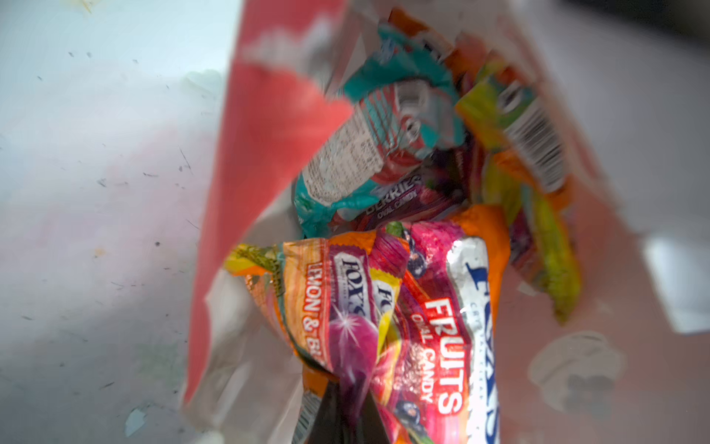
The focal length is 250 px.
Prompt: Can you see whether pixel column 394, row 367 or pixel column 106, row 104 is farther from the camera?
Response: The farther one is pixel column 106, row 104.

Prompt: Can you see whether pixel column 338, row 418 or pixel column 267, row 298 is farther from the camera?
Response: The farther one is pixel column 267, row 298.

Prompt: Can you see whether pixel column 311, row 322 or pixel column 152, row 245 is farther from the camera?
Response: The farther one is pixel column 152, row 245.

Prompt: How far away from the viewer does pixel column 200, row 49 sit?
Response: The camera is 273 millimetres from pixel column 200, row 49.

